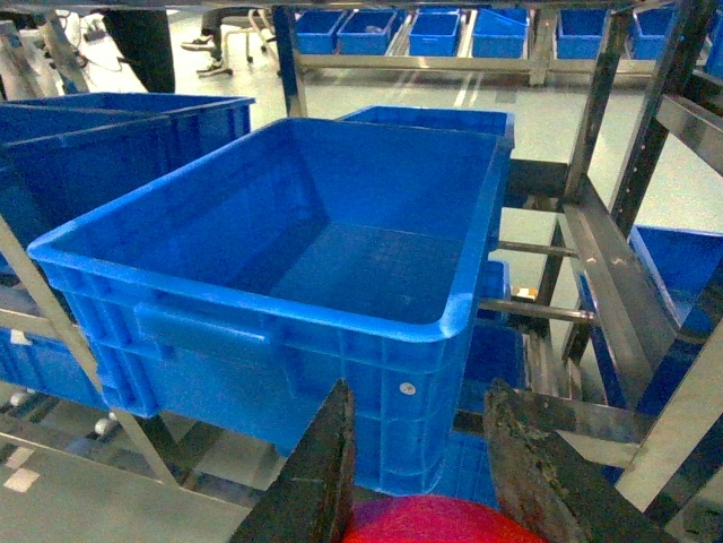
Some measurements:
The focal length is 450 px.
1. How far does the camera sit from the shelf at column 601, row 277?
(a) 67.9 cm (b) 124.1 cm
a
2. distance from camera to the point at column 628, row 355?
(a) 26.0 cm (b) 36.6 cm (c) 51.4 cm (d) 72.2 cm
c
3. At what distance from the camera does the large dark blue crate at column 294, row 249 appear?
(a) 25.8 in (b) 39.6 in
a
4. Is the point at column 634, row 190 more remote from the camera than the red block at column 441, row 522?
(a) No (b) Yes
b
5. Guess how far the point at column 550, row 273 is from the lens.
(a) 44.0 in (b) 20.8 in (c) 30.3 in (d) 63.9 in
a
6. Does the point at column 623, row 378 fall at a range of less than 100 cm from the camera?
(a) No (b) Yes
b
